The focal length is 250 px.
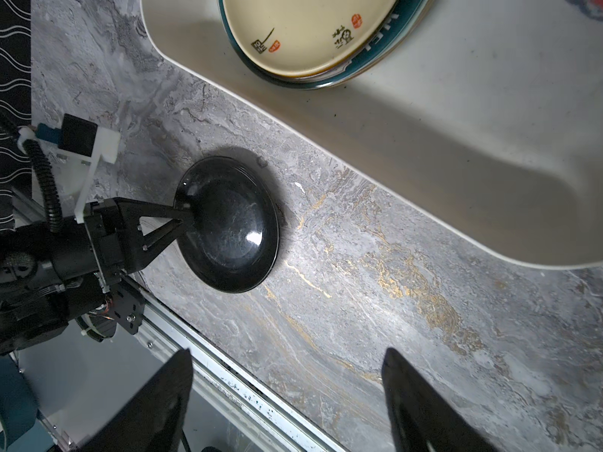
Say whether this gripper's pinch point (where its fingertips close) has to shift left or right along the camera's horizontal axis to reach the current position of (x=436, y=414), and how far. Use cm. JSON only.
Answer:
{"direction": "right", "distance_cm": 4.0}

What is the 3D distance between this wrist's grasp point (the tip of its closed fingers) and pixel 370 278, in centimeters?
17.6

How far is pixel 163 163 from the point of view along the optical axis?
326mm

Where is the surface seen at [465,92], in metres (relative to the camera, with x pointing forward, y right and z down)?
(0.198, 0.124, -0.096)

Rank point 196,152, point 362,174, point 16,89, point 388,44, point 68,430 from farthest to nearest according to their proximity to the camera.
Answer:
point 68,430, point 16,89, point 196,152, point 388,44, point 362,174

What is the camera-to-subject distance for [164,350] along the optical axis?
0.388m

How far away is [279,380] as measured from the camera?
322 mm

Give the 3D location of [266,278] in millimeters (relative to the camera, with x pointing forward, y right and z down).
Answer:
(300, -43, 58)

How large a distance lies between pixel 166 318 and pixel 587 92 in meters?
0.498

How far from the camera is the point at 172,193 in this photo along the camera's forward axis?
33.0 cm

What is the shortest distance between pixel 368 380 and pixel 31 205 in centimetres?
66.5

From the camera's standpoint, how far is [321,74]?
19.6 centimetres

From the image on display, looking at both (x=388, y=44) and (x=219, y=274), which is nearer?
(x=388, y=44)

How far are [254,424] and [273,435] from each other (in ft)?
0.096

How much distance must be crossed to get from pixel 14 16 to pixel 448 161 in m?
0.701

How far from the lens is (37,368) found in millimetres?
590

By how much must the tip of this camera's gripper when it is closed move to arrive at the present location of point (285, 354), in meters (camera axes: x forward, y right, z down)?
(0.216, -0.014, 0.098)

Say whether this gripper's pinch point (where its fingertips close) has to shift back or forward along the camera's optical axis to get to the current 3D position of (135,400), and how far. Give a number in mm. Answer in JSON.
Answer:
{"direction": "back", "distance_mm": 27}

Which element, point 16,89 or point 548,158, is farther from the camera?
point 16,89

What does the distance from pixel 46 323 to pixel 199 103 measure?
1.111 ft

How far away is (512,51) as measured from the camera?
0.604ft

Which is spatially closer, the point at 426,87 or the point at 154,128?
the point at 426,87

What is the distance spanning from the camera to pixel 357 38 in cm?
17.6

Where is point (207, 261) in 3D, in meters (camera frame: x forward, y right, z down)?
(0.322, -0.123, 0.042)

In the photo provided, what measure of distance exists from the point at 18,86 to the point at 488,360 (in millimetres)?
800

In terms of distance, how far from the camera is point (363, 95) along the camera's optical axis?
223 mm

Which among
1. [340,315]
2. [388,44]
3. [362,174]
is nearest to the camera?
[362,174]
